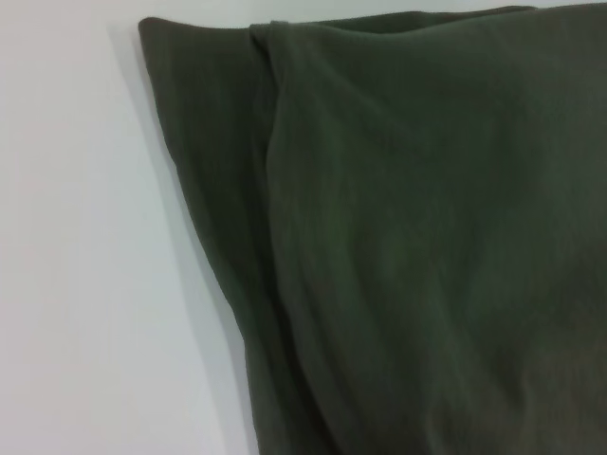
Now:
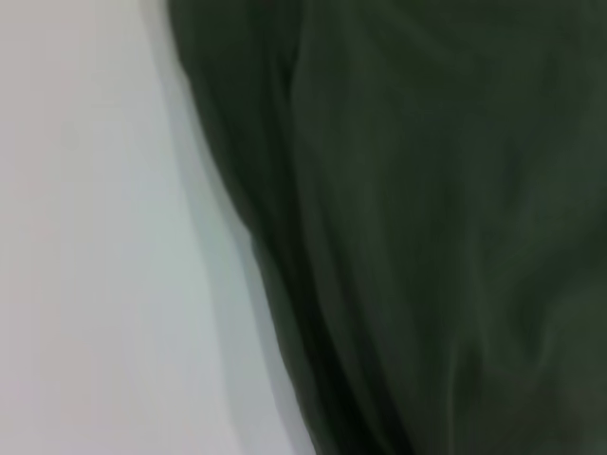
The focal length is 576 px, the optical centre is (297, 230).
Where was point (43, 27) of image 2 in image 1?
[82, 154]
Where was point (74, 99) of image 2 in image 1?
[109, 222]
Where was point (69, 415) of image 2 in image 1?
out of view
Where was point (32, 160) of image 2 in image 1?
[66, 282]
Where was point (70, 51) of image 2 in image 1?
[107, 177]
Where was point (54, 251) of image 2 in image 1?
[82, 374]
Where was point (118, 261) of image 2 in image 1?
[143, 384]
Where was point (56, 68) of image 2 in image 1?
[93, 193]
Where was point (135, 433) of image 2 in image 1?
out of view
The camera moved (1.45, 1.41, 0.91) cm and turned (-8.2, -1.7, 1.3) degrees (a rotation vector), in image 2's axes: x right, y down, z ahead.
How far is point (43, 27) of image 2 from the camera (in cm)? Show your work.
Match in image 1: (82, 154)
Lens distortion: small
Without the rotation = (82, 154) rotated by (8.2, 1.7, -1.3) degrees = (93, 74)
Parallax in x = 93 - 43 = 50 px
Pixels from centre = 93 - 297 = -204 px
Depth = (focal length · move right - pixels from centre · move ahead) / parallax = (576 · 1.45 - (-204) · 0.91) / 50 = (835.2 - (-185.64)) / 50 = 1020.84 / 50 = 20.4 cm
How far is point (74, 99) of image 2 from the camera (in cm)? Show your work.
Match in image 1: (109, 222)
Lens distortion: small
Without the rotation = (109, 222) rotated by (8.2, 1.7, -1.3) degrees = (125, 143)
Parallax in x = 125 - 74 = 51 px
Pixels from centre = 125 - 297 = -172 px
Depth = (focal length · move right - pixels from centre · move ahead) / parallax = (576 · 1.45 - (-172) · 0.91) / 51 = (835.2 - (-156.52)) / 51 = 991.72 / 51 = 19.4 cm
